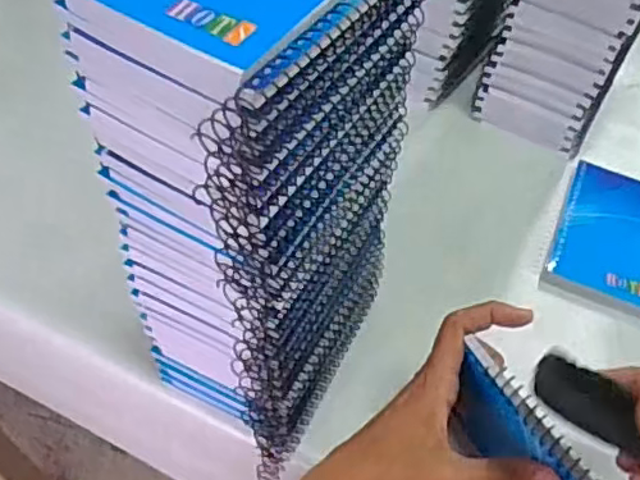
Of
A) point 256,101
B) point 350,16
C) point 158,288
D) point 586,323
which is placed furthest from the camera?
point 586,323

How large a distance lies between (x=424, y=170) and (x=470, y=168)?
4.2 centimetres

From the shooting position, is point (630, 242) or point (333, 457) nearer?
point (333, 457)

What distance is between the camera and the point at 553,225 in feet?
1.833

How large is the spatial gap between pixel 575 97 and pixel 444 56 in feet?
0.357

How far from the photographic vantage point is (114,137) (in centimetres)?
29.8

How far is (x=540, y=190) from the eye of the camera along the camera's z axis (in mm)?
582

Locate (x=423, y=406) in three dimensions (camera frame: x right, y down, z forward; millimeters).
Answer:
(55, 89, 387)

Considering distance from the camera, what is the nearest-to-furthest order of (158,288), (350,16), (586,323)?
(350,16) → (158,288) → (586,323)

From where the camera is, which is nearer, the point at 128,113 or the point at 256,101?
the point at 256,101

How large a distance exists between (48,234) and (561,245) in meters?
0.385

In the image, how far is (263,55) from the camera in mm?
237

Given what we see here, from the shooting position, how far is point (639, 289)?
51.3cm

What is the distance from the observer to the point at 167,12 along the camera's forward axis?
0.244 meters

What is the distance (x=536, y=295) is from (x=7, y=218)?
15.37 inches

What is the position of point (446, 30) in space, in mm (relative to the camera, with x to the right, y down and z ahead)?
(100, -167, 573)

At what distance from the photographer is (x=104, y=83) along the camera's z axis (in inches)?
11.02

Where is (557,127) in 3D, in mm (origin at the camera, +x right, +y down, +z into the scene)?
(194, -92, 588)

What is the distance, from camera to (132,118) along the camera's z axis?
0.287 metres

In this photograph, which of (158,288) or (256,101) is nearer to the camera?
(256,101)

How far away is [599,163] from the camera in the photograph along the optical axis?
588 millimetres
